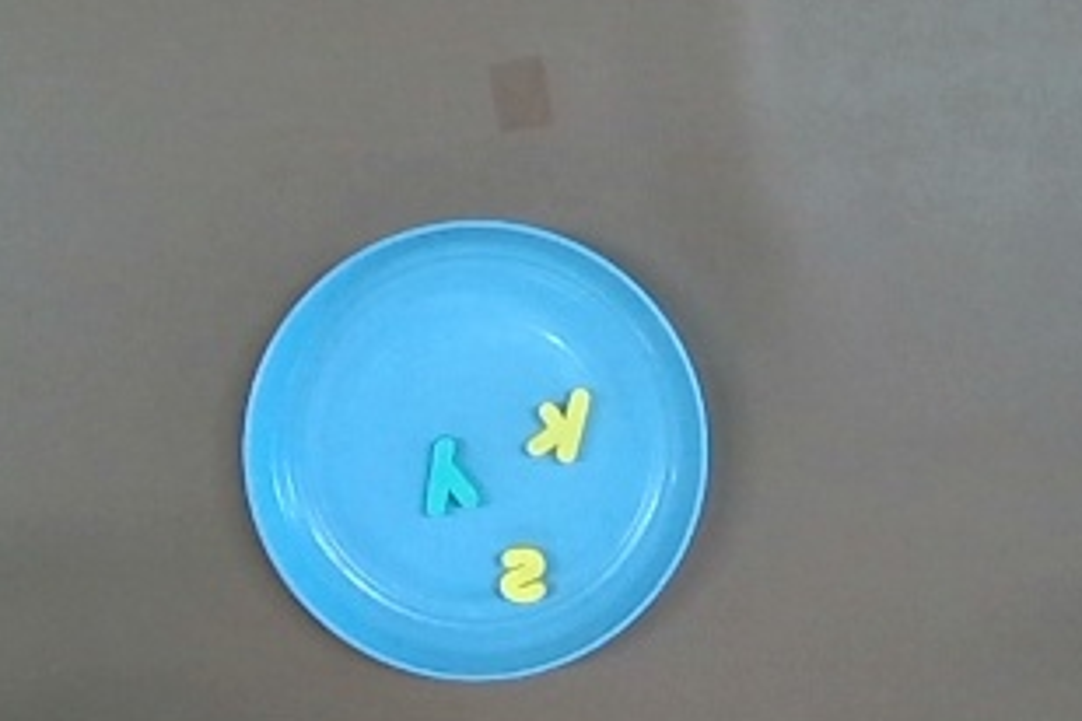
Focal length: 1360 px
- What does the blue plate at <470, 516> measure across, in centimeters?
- 20 cm
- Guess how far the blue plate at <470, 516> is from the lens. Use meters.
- 0.60 m
